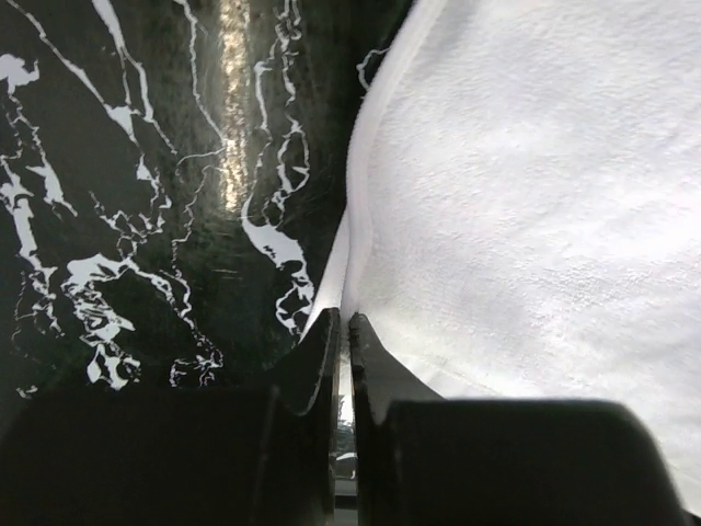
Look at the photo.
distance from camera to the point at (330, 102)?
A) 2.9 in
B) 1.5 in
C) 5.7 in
C)
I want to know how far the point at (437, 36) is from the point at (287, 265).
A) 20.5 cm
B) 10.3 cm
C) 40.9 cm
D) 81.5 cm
B)
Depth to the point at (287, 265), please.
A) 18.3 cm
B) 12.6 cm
A)
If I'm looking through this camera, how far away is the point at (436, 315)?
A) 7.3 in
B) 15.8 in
A)
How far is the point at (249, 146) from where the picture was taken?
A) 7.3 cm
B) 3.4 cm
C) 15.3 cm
C)
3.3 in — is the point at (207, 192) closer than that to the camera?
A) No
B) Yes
A)
